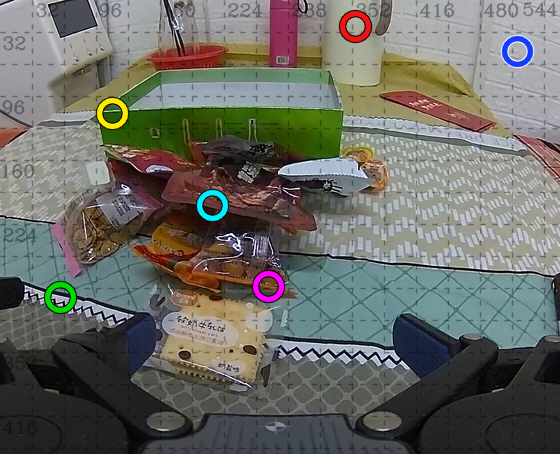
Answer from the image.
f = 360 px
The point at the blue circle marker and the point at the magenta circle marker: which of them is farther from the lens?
The point at the blue circle marker
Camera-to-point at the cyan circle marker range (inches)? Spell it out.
Nine inches
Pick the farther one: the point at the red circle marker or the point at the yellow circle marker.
The point at the red circle marker
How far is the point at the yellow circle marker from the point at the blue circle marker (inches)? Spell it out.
Thirty-six inches
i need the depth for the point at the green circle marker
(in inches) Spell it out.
Ten inches
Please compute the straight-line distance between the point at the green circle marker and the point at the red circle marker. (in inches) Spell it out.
Twenty-eight inches
